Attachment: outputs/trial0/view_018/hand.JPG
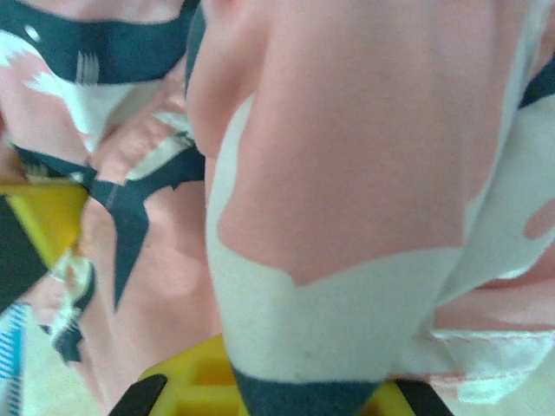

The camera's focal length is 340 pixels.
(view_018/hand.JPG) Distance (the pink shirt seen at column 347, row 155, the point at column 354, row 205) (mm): 9
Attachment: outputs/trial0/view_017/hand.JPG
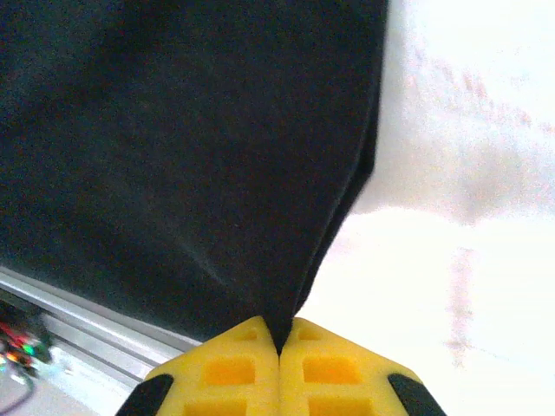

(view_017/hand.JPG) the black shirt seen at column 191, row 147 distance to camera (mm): 153
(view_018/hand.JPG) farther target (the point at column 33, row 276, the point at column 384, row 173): point at column 33, row 276
